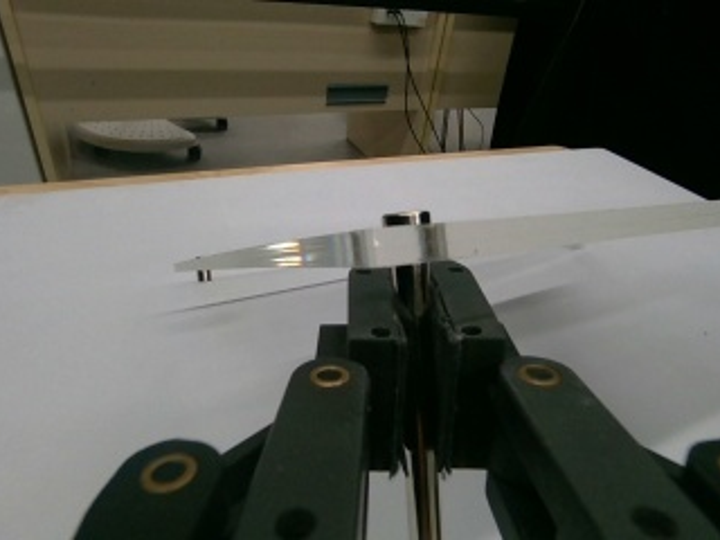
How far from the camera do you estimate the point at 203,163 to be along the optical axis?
5.684ft

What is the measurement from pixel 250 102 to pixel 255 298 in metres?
1.210

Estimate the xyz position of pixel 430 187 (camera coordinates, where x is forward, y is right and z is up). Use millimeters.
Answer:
(472, 68, 79)

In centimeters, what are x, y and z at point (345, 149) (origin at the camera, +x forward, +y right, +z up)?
(199.7, -6.0, 49.2)

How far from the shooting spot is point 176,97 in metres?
1.295

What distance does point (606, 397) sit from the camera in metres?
0.273

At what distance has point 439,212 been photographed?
16.96 inches

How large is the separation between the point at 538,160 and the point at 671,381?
1.112 feet

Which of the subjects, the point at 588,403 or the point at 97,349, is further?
the point at 97,349

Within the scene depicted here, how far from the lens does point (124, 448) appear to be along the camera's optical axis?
0.214 meters

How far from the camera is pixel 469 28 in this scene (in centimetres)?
146.2

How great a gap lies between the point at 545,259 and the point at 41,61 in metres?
1.236

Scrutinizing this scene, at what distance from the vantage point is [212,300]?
302 millimetres

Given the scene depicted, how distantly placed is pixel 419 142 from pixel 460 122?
0.207m

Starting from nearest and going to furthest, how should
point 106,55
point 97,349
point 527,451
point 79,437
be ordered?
point 527,451, point 79,437, point 97,349, point 106,55

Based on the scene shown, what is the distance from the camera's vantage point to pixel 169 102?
4.253ft

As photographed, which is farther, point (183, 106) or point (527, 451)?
point (183, 106)

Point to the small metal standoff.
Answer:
(403, 221)
